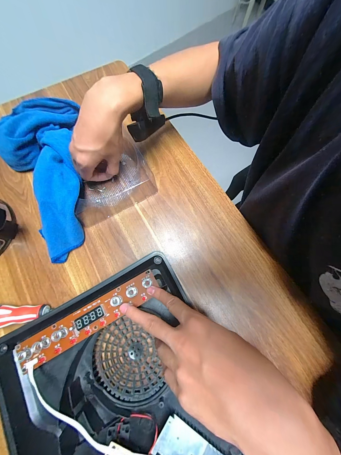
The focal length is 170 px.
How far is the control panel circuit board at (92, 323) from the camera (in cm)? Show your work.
Endpoints: (18, 361), (156, 280)
Real span ~ 22.4 cm
Apparent span = sqrt((156 - 18)**2 + (361 - 280)**2) = 160 px
Distance = focal length * real span / apparent span = 170 * 22.4 / 160 = 23.8 cm
